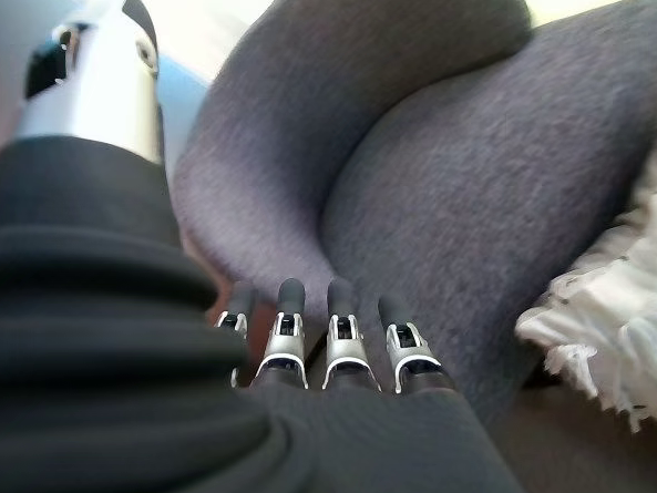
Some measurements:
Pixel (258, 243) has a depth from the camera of 62.6cm.
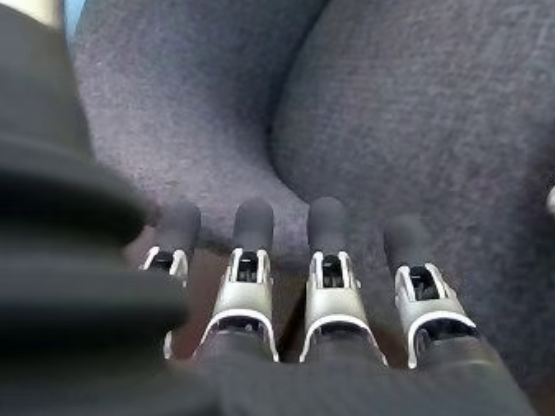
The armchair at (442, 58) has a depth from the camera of 57.3cm.
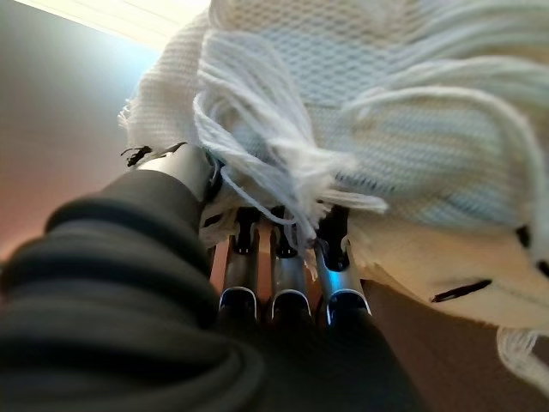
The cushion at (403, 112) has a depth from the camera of 7.3cm.
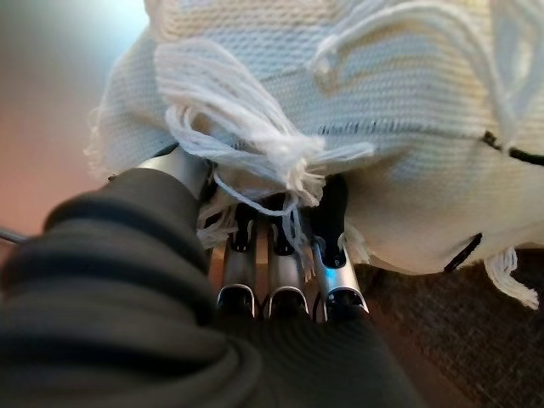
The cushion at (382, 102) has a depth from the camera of 7.5cm.
